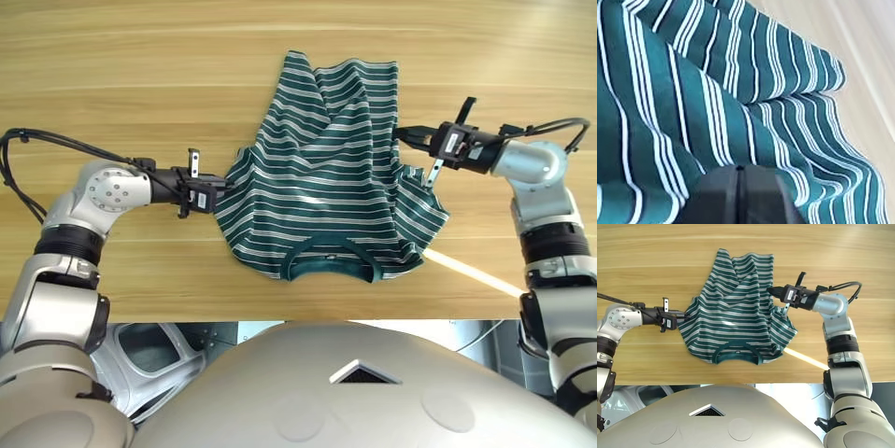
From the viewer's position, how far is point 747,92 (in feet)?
0.81

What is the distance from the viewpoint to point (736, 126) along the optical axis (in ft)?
0.69

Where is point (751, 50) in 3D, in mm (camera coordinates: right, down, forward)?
(3, -46, 273)

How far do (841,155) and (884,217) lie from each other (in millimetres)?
63

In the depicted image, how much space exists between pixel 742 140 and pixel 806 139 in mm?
75

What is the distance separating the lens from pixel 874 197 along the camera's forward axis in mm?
291

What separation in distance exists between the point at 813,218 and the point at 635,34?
15.8 cm

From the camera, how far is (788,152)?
0.24 m

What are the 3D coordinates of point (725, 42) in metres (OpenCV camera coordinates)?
(-0.015, -0.049, 0.256)

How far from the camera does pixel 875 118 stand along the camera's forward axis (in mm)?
366

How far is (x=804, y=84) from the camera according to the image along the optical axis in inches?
11.77

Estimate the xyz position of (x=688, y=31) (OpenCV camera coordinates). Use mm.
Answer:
(-38, -53, 235)

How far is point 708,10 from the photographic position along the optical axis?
10.06 inches

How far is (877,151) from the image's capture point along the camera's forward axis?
337 millimetres

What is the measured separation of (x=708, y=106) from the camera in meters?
0.21
